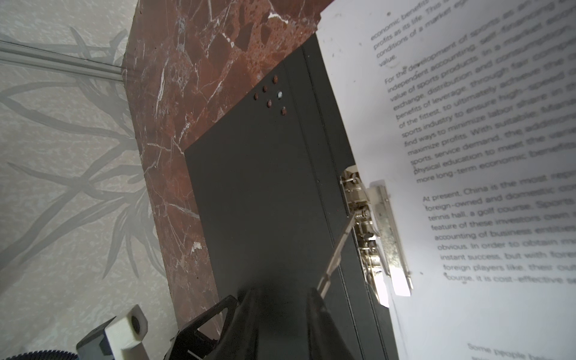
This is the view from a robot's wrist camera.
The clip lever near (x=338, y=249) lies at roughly 0.160 metres from the camera.
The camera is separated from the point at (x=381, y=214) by 0.141 metres.
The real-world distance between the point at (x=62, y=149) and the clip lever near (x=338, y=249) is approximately 0.676 metres.
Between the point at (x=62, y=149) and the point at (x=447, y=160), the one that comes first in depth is the point at (x=447, y=160).
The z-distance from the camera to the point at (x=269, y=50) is 0.194 metres.
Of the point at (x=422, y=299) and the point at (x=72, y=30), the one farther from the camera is the point at (x=72, y=30).
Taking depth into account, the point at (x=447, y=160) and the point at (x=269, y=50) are 0.169 metres apart.
